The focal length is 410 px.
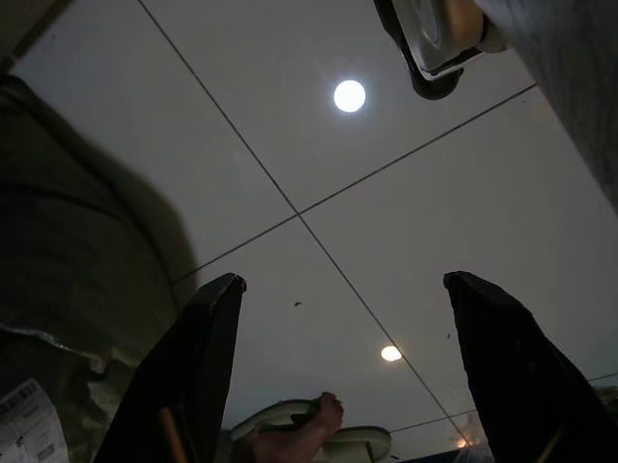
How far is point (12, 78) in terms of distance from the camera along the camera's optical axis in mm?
518

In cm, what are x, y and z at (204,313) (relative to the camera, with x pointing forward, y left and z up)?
(8.4, 2.1, -1.7)

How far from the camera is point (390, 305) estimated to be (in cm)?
74.3

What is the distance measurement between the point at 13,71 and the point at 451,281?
0.62 meters

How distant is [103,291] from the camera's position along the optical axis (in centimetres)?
52.5

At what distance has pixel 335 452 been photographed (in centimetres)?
98.8

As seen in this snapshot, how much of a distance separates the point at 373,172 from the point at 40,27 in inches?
18.26

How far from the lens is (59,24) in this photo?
19.22 inches

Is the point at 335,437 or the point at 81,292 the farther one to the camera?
the point at 335,437

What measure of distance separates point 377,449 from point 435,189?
71.2cm

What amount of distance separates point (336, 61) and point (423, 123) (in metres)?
0.14

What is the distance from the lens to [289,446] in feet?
2.83

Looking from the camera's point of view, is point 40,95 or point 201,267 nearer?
point 40,95

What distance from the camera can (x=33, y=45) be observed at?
0.50 meters

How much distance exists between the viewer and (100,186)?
595mm

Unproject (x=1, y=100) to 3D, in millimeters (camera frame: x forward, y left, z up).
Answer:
(529, 400, 171)
